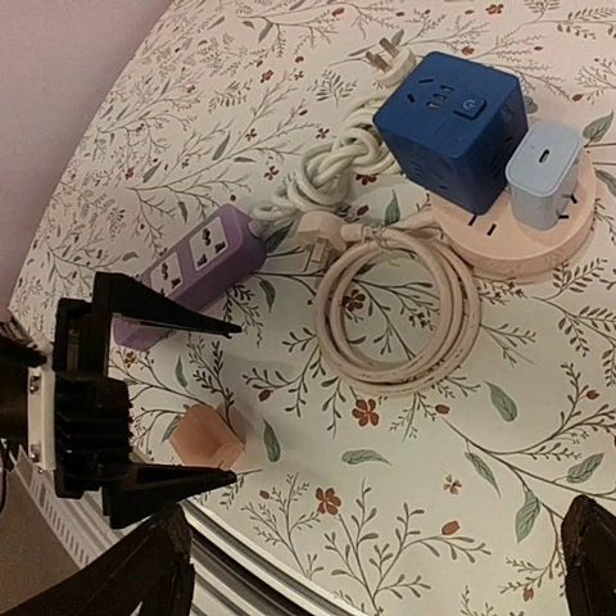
Q: If the gripper moved a little to the right in this view, would it get closer to the purple power strip near 220,253?
A: No.
Q: In a mirror-image copy of this photo, is the purple power strip near 220,253 to the right or left of the light-blue charger near 542,170?
A: Right.
Q: In 'the purple power strip near 220,253 is ___ the camera than the blue cube near 451,125', which phrase, closer to or farther from, would make the sentence right?
A: Farther from.
Q: Consider two claims. First: the purple power strip near 220,253 is farther from the lens than the blue cube near 451,125. Second: the blue cube near 451,125 is farther from the lens than the purple power strip near 220,253. Which one is correct, the second claim or the first claim?
A: The first claim.
Q: In normalised coordinates running from -1 at the left edge to +1 at the right edge, is the light-blue charger near 542,170's horizontal coordinate negative or positive?
A: Positive.
